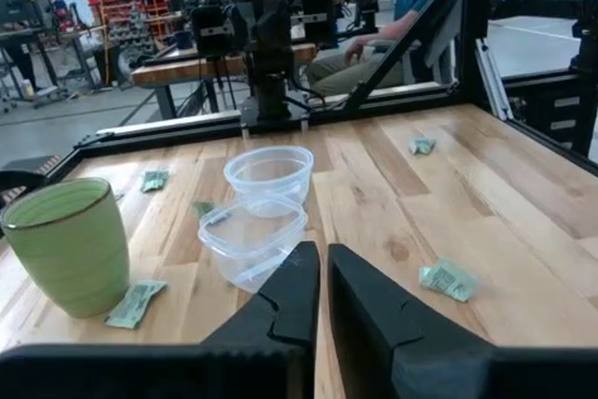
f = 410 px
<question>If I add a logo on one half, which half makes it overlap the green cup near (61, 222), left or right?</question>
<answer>left</answer>
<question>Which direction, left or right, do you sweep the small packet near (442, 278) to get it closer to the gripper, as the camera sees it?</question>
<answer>left</answer>
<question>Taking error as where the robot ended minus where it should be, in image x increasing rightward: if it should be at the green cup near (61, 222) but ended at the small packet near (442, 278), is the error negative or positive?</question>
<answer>positive</answer>
